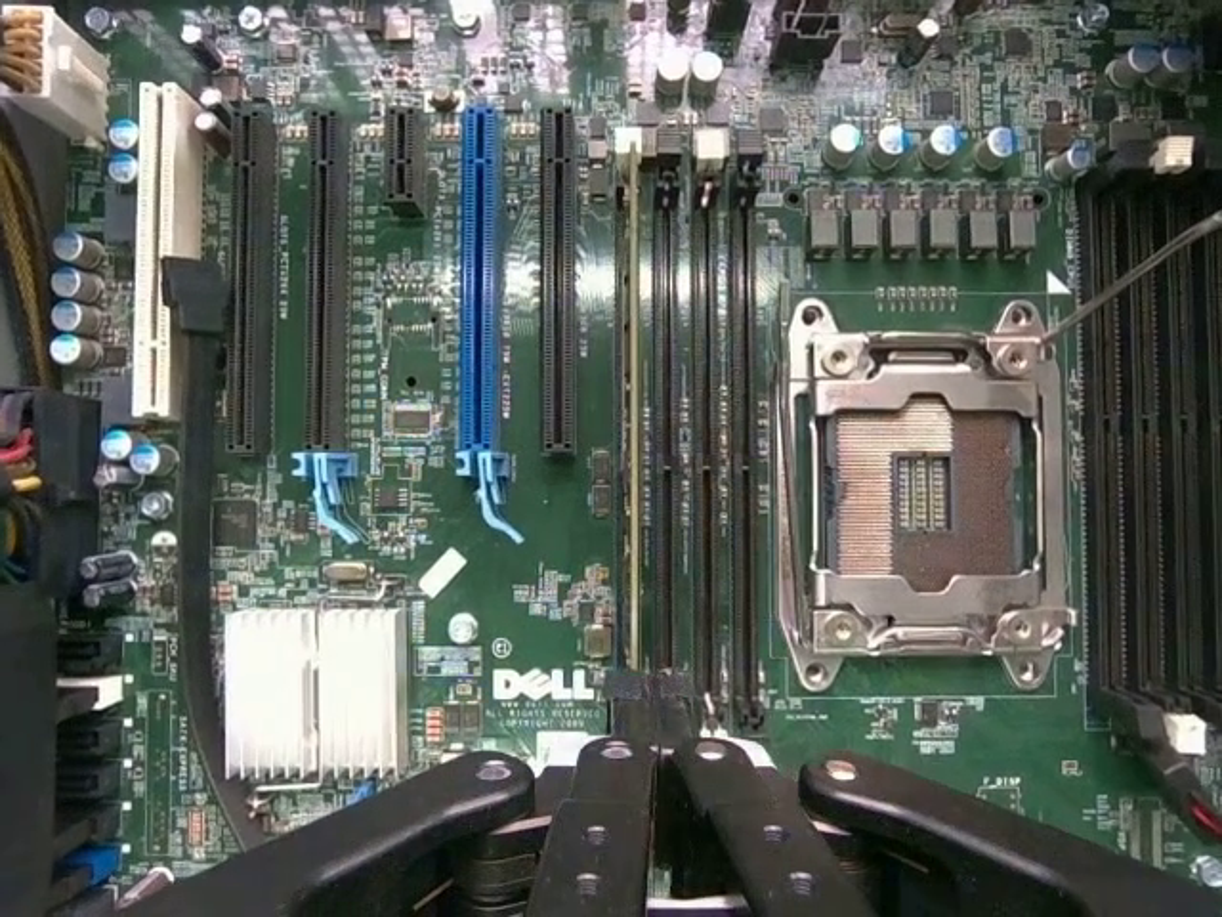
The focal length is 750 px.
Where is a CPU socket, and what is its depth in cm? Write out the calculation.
Location: (919, 459)
Opposite edges: (922, 334), (924, 655)
Size in the image = √((924 - 922)² + (655 - 334)²) = 321 px
Actual size ≈ 8.3 cm
Distance from the camera = focal length · actual size / size in the image = 750 · 8.3 / 321 = 19.4 cm
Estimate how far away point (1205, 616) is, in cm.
19.7
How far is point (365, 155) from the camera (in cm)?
20.4
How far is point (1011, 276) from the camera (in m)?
0.201
